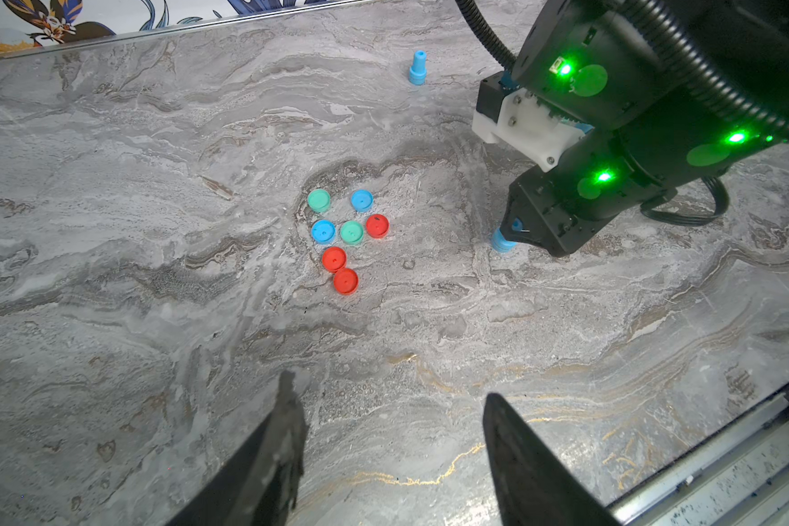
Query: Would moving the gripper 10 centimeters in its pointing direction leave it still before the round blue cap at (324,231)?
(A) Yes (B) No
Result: (A)
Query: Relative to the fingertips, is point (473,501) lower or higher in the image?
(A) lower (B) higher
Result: (A)
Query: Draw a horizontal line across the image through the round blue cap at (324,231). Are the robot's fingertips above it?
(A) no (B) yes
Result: (A)
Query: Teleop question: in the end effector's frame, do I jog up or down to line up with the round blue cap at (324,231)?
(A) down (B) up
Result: (A)
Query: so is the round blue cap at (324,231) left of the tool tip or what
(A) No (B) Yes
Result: (B)
